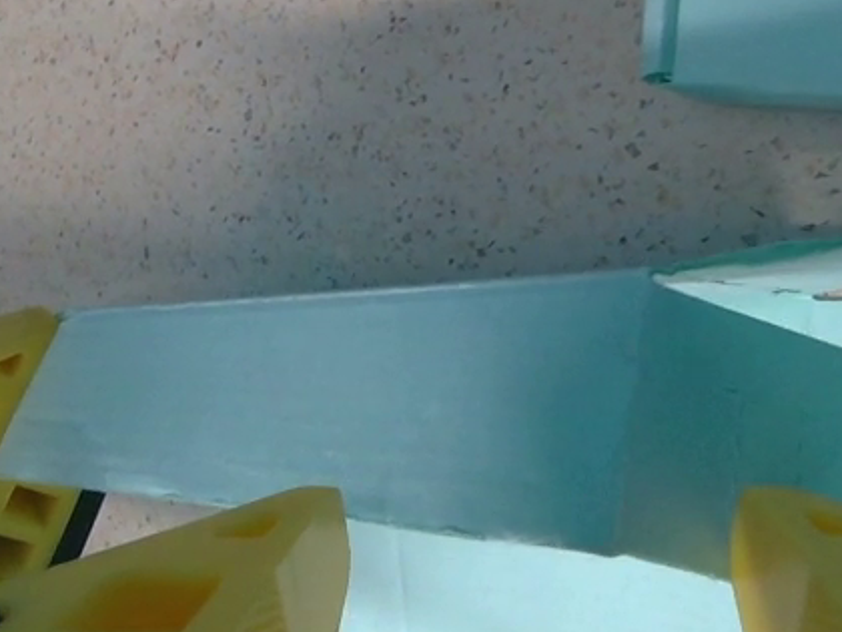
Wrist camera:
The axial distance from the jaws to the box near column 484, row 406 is 0.7 inches.
